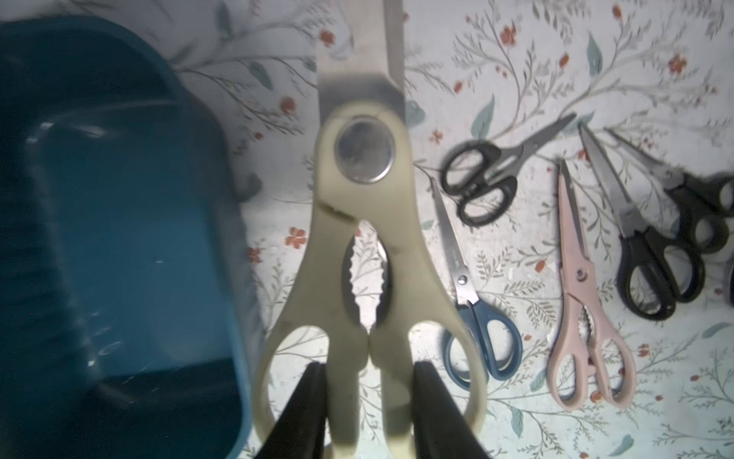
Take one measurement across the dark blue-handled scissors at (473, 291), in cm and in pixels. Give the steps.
Real size ≈ 14.5 cm
Edge pixels: (437, 214), (513, 374)
Size in the image = sqrt((513 - 437)^2 + (374 - 214)^2) = 177 px
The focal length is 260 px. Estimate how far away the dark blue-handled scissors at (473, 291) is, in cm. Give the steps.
Distance from the camera = focal length * real size / size in the image = 260 * 14.5 / 177 = 21.3 cm
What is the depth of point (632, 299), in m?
0.21
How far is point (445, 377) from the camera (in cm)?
22.6
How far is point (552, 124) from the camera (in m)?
0.20
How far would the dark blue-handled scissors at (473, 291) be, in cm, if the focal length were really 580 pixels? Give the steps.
Distance from the camera = focal length * real size / size in the image = 580 * 14.5 / 177 = 47.5 cm
